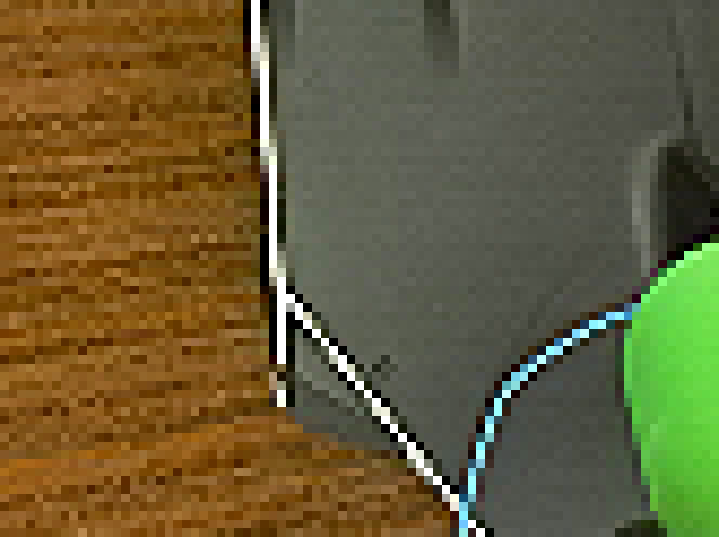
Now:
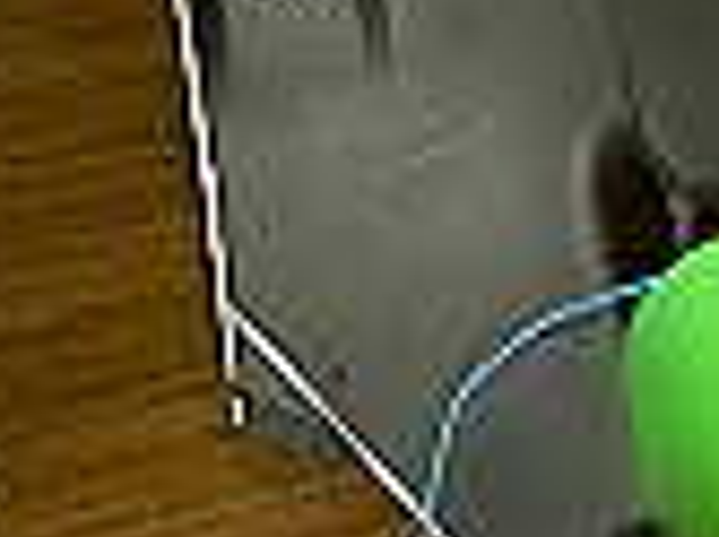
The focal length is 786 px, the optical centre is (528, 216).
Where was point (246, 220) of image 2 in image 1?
[307, 212]
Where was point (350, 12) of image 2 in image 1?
[420, 9]
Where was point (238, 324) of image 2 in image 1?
[290, 308]
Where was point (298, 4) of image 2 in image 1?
out of view
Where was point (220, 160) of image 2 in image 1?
[284, 148]
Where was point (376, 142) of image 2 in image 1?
[437, 139]
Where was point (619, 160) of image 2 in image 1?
[674, 170]
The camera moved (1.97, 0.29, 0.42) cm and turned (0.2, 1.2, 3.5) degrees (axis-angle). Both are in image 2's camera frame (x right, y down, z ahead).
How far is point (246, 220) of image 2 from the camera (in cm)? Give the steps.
Match in image 1: (307, 212)
Lens distortion: small
With the camera's turn undone = (307, 212) rotated by (-0.2, -1.2, -3.5) degrees = (289, 229)
Disparity in x = 289 - 246 = 43 px
Pixels from centre = 289 - 528 = -239 px
Depth = (focal length * move right - pixels from centre * move ahead) / disparity = (786 * 1.97 - (-239) * 0.42) / 43 = (1548.42 - (-100.38)) / 43 = 1648.8 / 43 = 38.3 cm
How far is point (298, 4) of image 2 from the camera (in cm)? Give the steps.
Match in image 1: out of view, so can't triangulate
Depth by eye ≈ 41.0 cm
